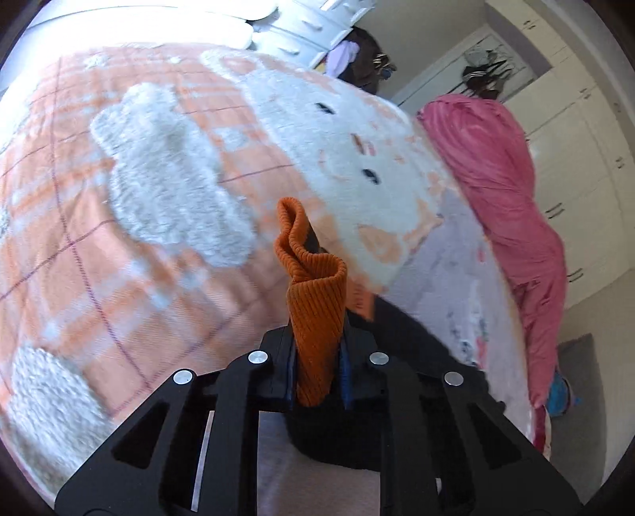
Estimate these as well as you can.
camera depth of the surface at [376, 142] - 15.0 in
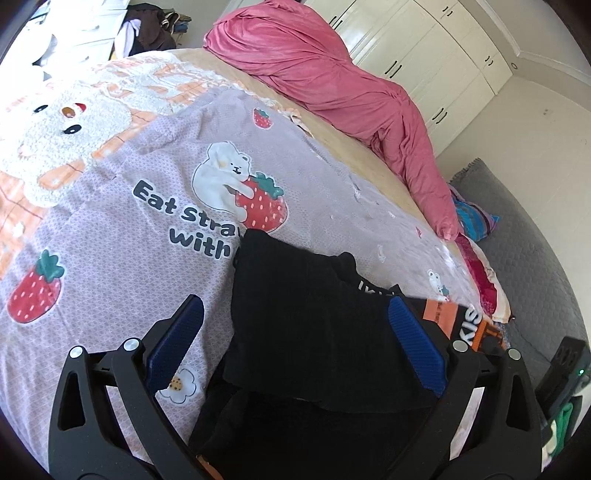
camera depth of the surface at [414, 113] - 41.7 in
